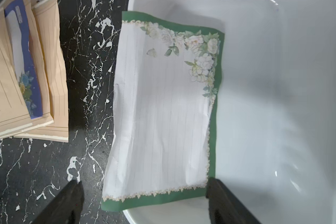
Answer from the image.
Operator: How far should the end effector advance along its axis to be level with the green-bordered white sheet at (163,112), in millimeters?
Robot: 90
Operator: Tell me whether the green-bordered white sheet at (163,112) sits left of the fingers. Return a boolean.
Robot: False
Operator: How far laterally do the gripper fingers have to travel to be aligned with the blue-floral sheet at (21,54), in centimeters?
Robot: left by 18.6
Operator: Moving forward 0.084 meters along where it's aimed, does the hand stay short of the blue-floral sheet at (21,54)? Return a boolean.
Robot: True
